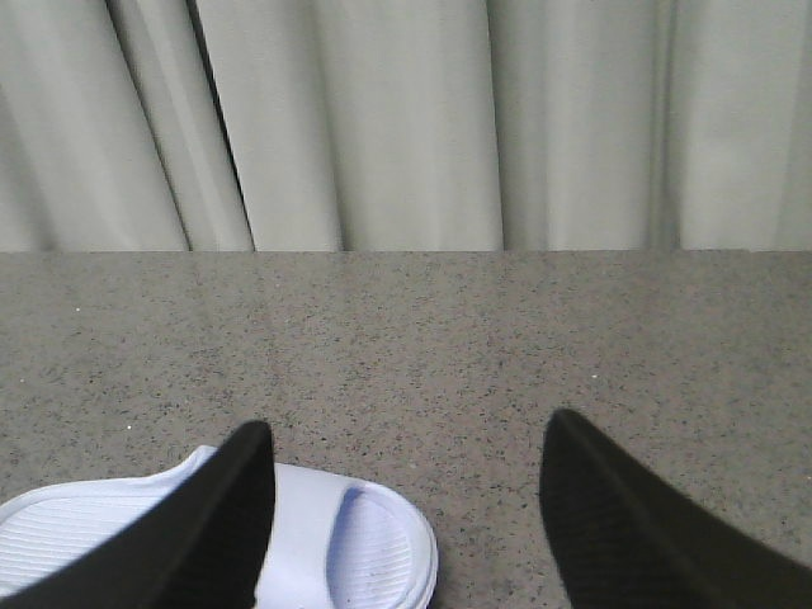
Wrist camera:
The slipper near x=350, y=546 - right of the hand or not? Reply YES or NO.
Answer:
NO
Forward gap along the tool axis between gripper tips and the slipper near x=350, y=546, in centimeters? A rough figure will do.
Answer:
15
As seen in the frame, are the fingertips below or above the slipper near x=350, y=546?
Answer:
above
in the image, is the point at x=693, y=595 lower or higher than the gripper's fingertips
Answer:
lower
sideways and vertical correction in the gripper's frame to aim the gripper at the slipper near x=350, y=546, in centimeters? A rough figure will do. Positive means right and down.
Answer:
(-3, 16)
